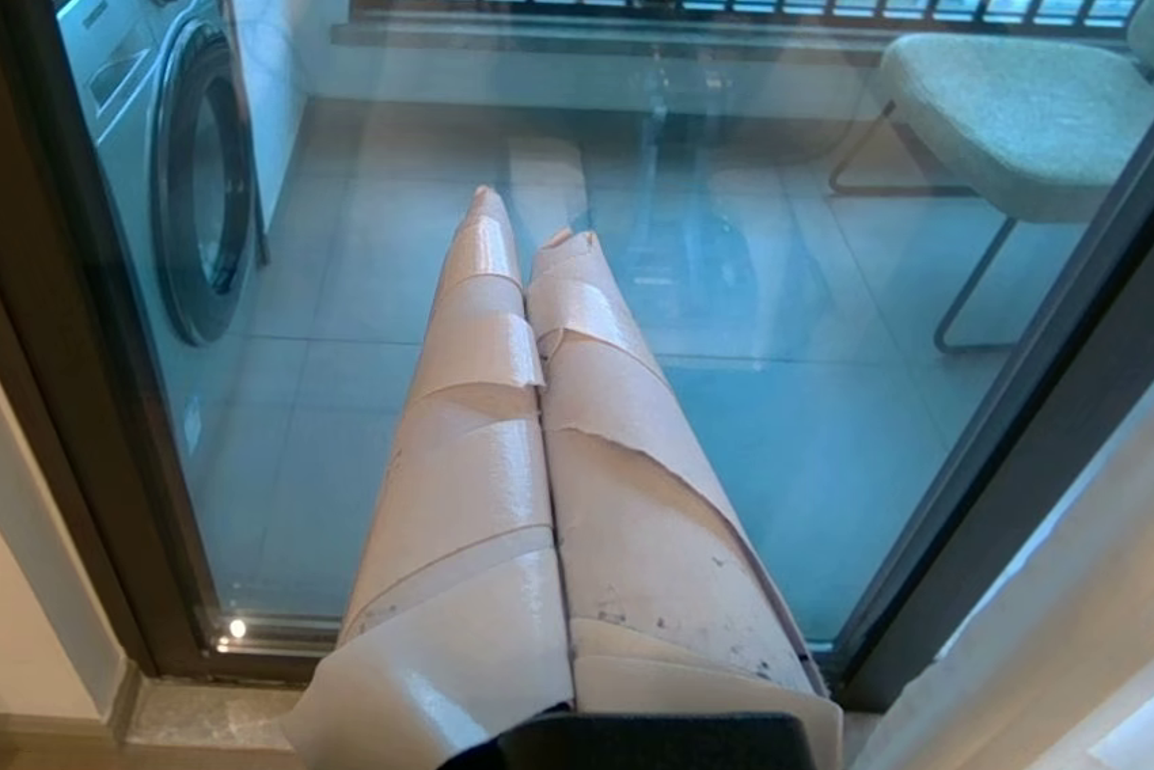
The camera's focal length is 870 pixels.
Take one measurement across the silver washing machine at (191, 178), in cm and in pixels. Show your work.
Actual size ≈ 11.9 cm
Endpoints: (110, 197), (253, 164)
Size in pixels = √((253 - 110)² + (197 - 164)²) = 147 px
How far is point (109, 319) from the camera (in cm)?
73.4
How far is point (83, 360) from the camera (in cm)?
74.7
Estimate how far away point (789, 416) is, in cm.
83.5
